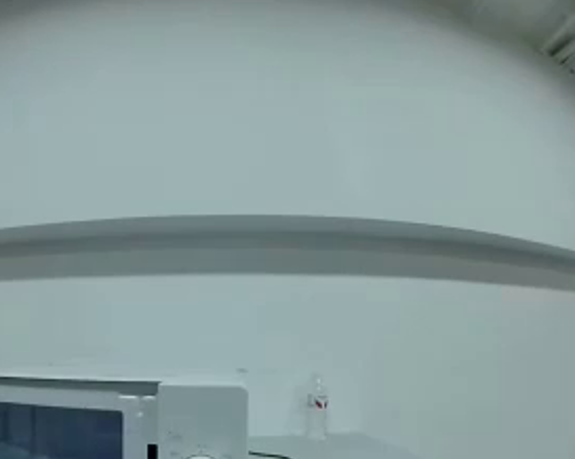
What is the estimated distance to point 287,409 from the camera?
0.969 meters

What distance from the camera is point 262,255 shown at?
1.137m

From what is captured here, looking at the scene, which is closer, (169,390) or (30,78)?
(169,390)

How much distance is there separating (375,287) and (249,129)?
2.324ft

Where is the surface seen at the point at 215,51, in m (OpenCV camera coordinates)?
(-0.239, -0.729, 1.283)

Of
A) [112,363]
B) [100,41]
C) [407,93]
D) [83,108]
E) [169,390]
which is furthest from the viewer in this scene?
[407,93]

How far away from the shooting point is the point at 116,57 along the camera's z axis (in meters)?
1.170

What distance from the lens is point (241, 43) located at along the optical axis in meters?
1.335

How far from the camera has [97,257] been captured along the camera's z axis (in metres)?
0.973

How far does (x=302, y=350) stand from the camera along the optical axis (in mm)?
1055

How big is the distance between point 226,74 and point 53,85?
0.675m

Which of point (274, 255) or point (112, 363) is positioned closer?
point (112, 363)

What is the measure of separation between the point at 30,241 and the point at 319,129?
111.5 cm

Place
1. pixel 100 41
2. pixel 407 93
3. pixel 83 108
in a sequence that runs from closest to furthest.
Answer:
pixel 83 108 → pixel 100 41 → pixel 407 93

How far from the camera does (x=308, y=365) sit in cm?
104.3

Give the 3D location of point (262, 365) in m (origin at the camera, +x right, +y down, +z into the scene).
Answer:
(-0.064, 0.437, 0.997)

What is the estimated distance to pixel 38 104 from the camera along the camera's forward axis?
1.006 meters

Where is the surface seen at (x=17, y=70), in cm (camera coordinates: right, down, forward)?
(-104.3, -78.5, 105.5)

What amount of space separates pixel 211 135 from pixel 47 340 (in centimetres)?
91.0

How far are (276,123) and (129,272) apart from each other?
0.738 metres

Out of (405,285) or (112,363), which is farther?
(405,285)

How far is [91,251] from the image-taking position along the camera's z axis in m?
0.975

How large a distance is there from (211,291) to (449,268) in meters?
0.966
